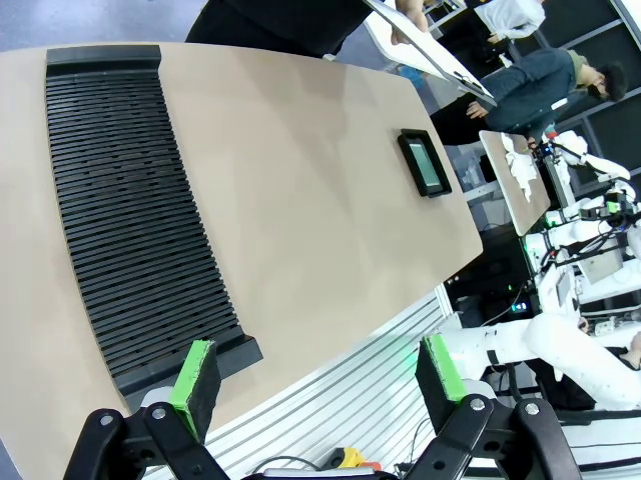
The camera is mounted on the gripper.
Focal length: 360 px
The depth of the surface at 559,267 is 207.5 cm.
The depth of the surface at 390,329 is 87.9 cm.
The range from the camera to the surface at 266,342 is 49.7 cm.
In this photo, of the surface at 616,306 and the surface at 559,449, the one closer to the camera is the surface at 559,449.
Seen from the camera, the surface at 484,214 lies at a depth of 265.4 cm.
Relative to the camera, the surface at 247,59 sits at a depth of 62.6 cm.
